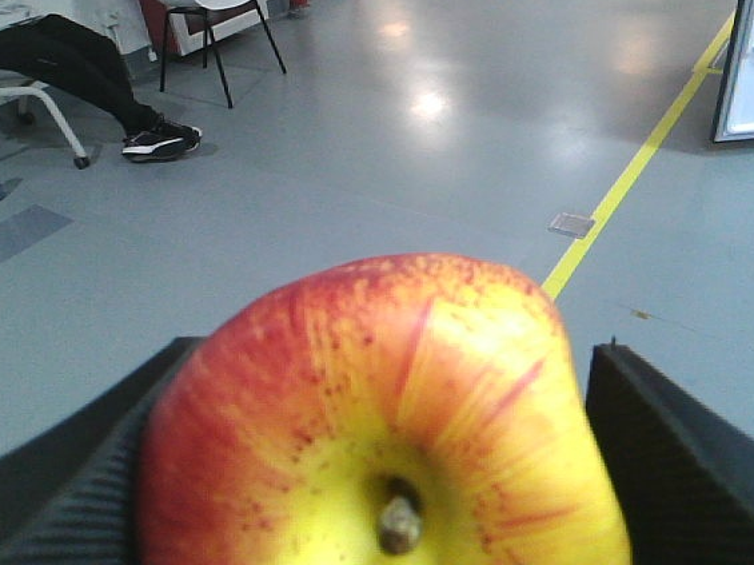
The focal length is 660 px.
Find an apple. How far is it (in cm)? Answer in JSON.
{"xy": [383, 412], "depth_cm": 8.7}
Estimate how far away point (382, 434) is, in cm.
8.7
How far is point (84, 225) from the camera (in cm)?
239.2
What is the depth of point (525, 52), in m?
3.53
